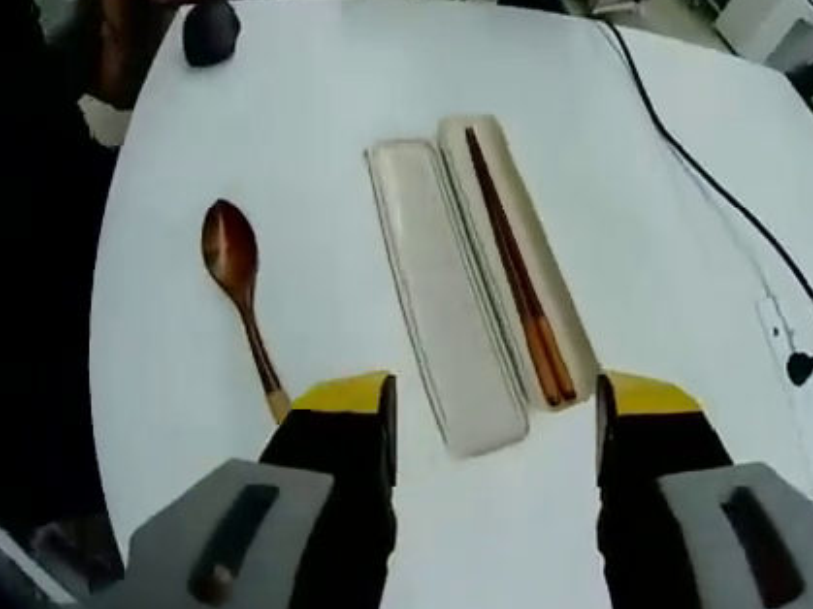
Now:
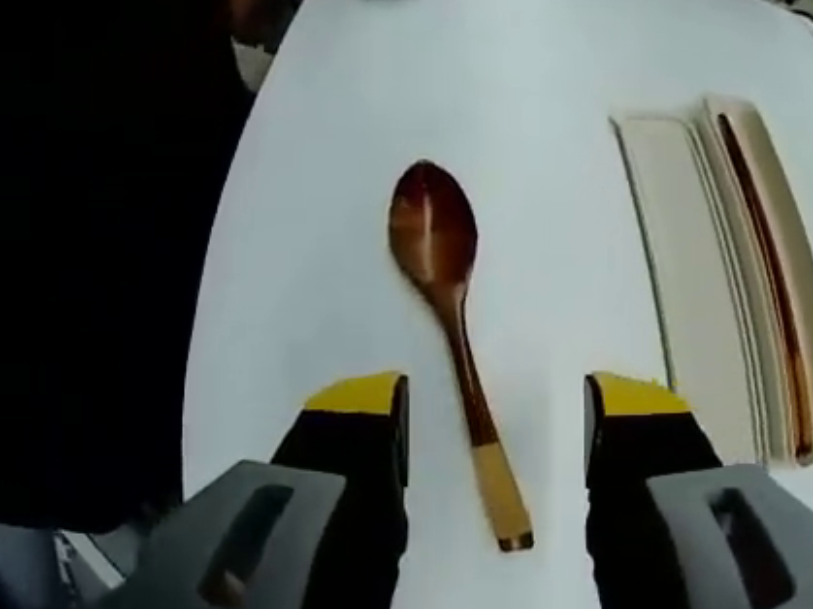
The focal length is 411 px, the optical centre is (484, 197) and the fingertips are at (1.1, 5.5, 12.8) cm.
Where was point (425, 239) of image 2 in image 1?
[221, 255]
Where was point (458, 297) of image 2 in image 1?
[248, 292]
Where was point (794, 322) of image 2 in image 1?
[537, 296]
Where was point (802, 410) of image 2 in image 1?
[555, 366]
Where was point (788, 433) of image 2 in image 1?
[538, 385]
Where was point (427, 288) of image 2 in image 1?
[228, 288]
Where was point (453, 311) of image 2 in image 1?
[243, 301]
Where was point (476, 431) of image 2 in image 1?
[265, 381]
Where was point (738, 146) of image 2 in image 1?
[482, 157]
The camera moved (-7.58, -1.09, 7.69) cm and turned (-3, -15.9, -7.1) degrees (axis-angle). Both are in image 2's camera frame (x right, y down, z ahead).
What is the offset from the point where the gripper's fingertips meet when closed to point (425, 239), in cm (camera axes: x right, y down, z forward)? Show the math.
Match in image 1: (221, 255)
Lens distortion: too large to triangulate
Depth ≈ 17.9 cm
Right of the camera = (x - centre x) × depth / focal length = (425 - 484) × 17.9 / 411 = -2.6 cm
Down from the camera = (y - centre y) × depth / focal length = (239 - 197) × 17.9 / 411 = 1.8 cm
From the fingertips = (right, down, depth) - fingertips = (-2.6, 1.8, 17.9) - (1.1, 5.5, 12.8) = (-3.7, -3.7, 5.1) cm
Would closing now pinch that exact spot? no
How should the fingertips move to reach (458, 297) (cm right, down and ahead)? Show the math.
Match in image 1: (248, 292)
Lens distortion: too large to triangulate
Depth ≈ 17.7 cm
Right of the camera = (x - centre x) × depth / focal length = (458 - 484) × 17.7 / 411 = -1.1 cm
Down from the camera = (y - centre y) × depth / focal length = (297 - 197) × 17.7 / 411 = 4.3 cm
From the fingertips = (right, down, depth) - fingertips = (-1.1, 4.3, 17.7) - (1.1, 5.5, 12.8) = (-2.2, -1.2, 4.9) cm
Would closing now pinch that exact spot? no
